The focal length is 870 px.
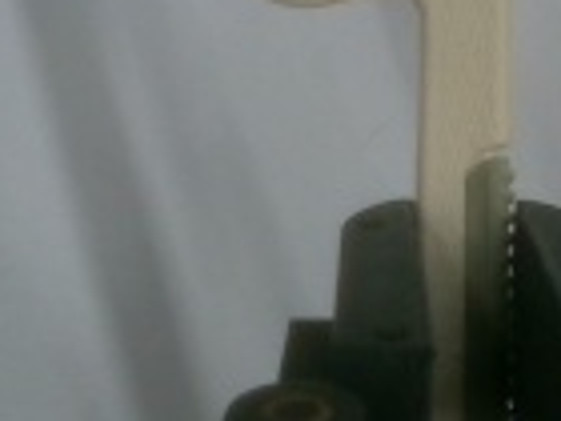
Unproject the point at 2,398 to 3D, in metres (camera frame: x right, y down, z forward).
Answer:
(-0.050, 0.034, 0.164)

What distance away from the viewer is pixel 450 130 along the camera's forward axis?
87 millimetres

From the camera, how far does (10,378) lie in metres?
0.16

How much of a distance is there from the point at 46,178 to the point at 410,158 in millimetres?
69

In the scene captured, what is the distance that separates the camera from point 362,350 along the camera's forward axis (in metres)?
0.07

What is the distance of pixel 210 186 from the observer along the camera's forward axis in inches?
6.59

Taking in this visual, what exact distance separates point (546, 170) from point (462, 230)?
0.10 m

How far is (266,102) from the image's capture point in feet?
0.55

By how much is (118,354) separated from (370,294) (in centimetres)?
10.0

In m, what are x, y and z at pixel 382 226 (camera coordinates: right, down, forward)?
(0.011, 0.002, 0.090)

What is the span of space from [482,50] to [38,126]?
0.330 feet

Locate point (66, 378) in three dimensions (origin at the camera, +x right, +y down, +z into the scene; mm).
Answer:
(-39, 31, 165)

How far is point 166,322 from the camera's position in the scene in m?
0.17

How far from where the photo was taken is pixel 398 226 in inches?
3.49

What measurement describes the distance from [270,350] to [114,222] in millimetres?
38

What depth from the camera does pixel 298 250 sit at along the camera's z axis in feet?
0.56

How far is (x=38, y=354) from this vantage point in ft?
0.54
